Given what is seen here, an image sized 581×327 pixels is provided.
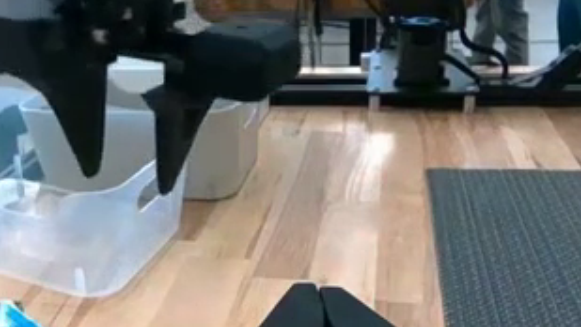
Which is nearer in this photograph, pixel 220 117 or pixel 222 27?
pixel 222 27

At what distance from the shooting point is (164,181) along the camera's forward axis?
1.186 ft

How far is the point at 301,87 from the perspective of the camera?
2.628 feet

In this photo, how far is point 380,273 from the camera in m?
0.414

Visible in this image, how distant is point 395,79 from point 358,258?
1.276ft

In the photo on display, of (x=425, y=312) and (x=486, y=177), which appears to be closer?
(x=425, y=312)

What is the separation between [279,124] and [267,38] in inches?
15.64

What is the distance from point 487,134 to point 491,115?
65 mm

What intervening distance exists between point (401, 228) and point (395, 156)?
148 millimetres

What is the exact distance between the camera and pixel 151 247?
0.432 meters

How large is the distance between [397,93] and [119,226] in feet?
1.464

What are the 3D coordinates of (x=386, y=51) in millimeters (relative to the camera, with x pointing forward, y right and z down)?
(869, 133, -154)

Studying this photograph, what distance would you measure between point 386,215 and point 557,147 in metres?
0.226

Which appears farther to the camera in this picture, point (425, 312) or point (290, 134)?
point (290, 134)

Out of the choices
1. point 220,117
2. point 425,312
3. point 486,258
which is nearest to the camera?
point 425,312

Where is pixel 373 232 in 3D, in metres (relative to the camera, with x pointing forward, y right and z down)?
(0.467, 0.063, 0.053)

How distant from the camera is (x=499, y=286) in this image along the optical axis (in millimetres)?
394

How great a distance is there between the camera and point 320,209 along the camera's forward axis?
0.508 meters

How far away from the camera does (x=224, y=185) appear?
532mm

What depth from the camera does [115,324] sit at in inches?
14.60

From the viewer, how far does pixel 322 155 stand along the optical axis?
2.036ft

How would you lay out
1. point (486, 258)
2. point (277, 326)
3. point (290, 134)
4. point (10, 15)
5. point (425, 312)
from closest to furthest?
point (277, 326) → point (10, 15) → point (425, 312) → point (486, 258) → point (290, 134)

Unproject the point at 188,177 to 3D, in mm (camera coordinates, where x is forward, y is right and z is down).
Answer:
(519, -87, 13)
